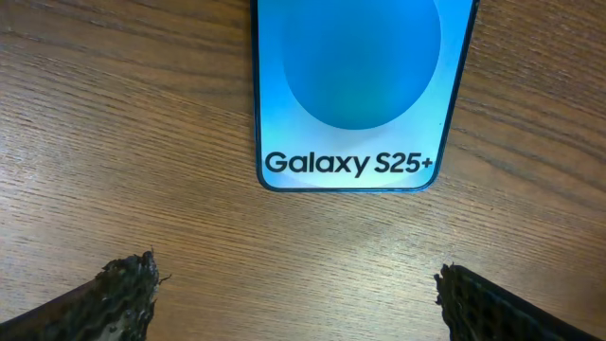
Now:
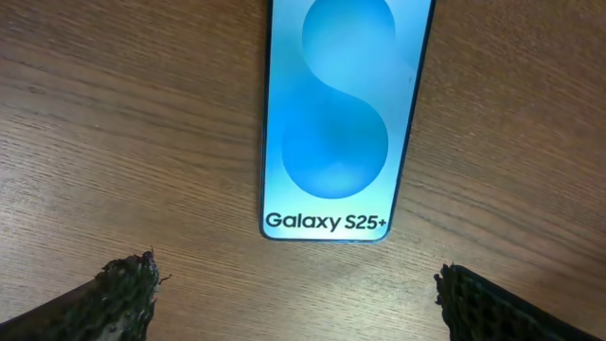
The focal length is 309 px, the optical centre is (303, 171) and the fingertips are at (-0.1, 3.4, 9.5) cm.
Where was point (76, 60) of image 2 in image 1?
out of view
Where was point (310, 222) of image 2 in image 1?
[326, 164]
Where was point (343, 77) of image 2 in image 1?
out of view
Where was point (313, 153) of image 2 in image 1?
[328, 62]
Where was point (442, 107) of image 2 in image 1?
out of view
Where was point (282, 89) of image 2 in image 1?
out of view
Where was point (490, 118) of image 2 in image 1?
out of view
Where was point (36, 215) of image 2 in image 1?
out of view
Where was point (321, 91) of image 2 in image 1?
out of view
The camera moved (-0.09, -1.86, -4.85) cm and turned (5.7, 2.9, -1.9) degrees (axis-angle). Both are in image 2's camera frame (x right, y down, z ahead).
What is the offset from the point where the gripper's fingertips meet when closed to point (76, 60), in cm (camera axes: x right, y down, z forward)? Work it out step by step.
Match in image 1: out of view, so can't triangulate
Estimated depth ≈ 14.1 cm
Right of the camera ≈ -10.5 cm
Down from the camera ≈ -5.2 cm
Offset = (right, down, depth) - fingertips = (-10.5, -5.2, 14.1) - (-0.1, 3.4, 9.5) = (-10.4, -8.6, 4.6) cm
Between the fingers? no
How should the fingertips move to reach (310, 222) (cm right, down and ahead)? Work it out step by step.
Match in image 1: (326, 164)
Lens distortion: small
With the camera's turn undone = (326, 164) rotated by (-5.7, -2.9, 1.9) degrees = (310, 195)
Shift in y = 195 - 222 = -27 px
Pixels from centre = 195 - 171 = 24 px
Depth = (focal length × move down - pixels from centre × move ahead) / shift = (309 × (-1.86) - 24 × (-4.85)) / (-27) = (-574.74 - (-116.4)) / (-27) = -458.34 / (-27) = 17.0 cm
Right of the camera = (x - centre x) × depth / focal length = (310 - 303) × 17.0 / 309 = 0.4 cm
Down from the camera = (y - centre y) × depth / focal length = (222 - 171) × 17.0 / 309 = 2.8 cm
Offset = (right, down, depth) - fingertips = (0.4, 2.8, 17.0) - (-0.1, 3.4, 9.5) = (0.5, -0.6, 7.5) cm
Between the fingers? no
